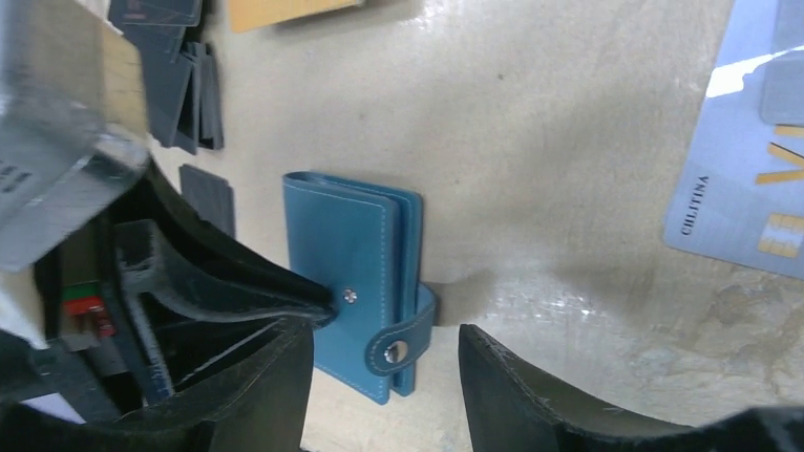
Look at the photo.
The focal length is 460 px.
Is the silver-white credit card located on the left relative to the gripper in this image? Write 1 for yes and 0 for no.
0
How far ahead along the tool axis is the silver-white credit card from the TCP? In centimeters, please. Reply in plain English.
The remaining forward travel before the fingers are even with the silver-white credit card is 1.3 centimetres.
